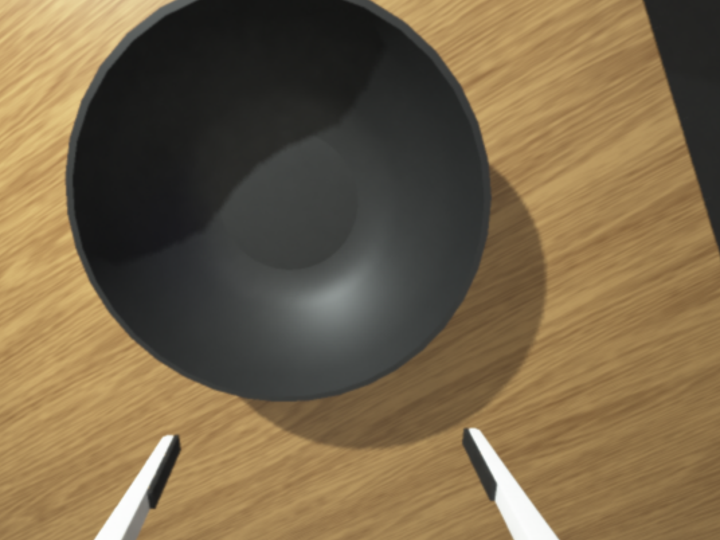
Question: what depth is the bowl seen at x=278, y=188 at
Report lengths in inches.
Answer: Around 8.9 in.

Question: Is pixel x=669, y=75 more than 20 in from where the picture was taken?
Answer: Yep.

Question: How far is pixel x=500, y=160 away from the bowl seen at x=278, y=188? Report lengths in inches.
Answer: Around 4.7 in.

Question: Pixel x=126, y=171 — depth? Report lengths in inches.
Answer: Around 7.4 in.

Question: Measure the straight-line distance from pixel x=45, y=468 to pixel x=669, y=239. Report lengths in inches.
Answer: Around 16.7 in.

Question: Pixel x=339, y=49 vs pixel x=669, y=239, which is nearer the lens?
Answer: Pixel x=339, y=49.

